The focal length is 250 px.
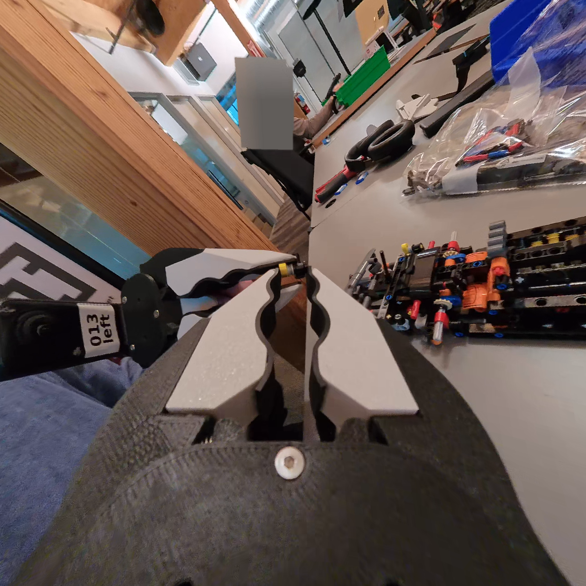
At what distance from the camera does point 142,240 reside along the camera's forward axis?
0.537 meters

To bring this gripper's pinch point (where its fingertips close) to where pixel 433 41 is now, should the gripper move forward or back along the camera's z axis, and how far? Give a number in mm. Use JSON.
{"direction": "forward", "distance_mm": 1031}

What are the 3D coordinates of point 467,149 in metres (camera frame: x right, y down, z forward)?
(0.213, -0.175, 0.300)

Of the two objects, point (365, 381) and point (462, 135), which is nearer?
point (365, 381)

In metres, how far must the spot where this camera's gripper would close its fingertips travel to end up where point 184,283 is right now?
0.082

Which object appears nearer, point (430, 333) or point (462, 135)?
point (430, 333)

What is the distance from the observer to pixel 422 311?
0.209 m

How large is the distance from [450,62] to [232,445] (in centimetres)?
111.9

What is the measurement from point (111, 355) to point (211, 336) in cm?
15.9

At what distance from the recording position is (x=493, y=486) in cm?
5.0

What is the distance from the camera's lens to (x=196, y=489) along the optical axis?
0.150 feet

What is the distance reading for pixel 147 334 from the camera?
0.190 meters

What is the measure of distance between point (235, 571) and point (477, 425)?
5.9cm

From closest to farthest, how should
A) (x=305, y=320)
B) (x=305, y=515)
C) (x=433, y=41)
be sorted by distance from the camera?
(x=305, y=515) < (x=305, y=320) < (x=433, y=41)

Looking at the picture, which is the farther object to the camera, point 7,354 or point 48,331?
point 48,331

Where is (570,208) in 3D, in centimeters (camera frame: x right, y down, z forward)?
(22.6, -6.9, 20.0)

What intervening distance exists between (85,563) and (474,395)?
0.199 metres

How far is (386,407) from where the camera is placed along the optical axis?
0.209 ft

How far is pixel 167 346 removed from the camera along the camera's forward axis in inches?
7.26

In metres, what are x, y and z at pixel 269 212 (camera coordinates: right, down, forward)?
(-0.429, -1.452, 4.457)

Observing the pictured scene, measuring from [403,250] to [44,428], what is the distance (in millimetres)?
377

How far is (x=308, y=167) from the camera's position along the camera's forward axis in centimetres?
114.9

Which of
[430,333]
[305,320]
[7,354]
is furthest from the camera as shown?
[305,320]

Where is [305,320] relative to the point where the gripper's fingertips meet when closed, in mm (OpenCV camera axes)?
(31, 87, 498)

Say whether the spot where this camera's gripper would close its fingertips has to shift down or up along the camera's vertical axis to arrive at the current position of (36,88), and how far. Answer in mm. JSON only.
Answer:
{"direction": "up", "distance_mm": 303}

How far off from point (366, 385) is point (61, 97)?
603 millimetres

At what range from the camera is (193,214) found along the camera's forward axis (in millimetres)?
499
